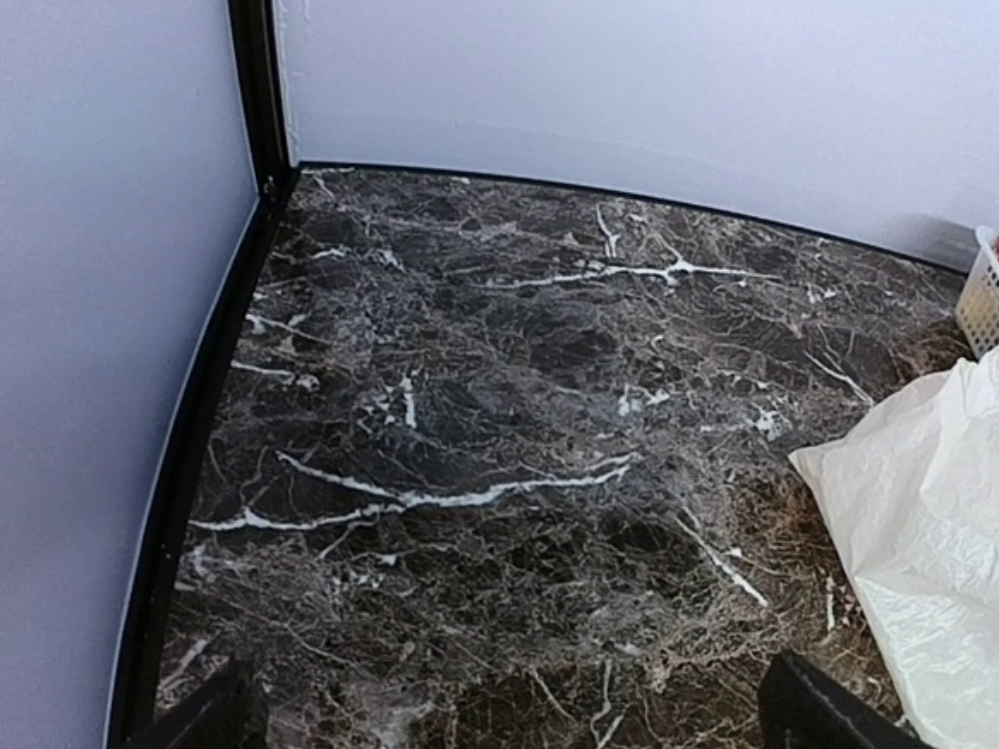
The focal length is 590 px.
(1) Could you estimate how far the plastic bag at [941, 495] is from the fingertips of the gripper in cm? No need to be exact. Tell me briefly.
Solution: Around 29 cm, I'd say.
